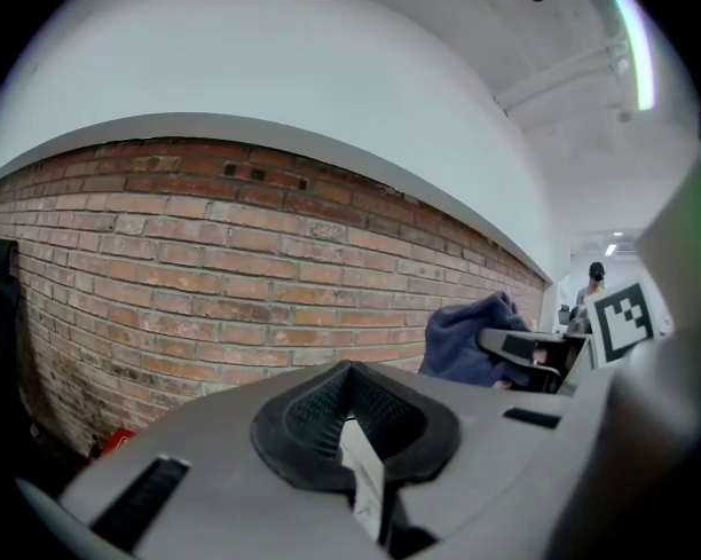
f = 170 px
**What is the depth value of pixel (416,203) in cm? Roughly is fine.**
58

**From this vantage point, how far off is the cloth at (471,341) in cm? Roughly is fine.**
18

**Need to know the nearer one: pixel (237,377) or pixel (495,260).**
pixel (237,377)

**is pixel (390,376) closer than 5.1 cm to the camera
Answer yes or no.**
No

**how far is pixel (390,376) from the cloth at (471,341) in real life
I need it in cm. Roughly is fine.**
15

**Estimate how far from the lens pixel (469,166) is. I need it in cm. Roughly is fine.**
51

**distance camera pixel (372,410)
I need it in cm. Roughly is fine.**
8

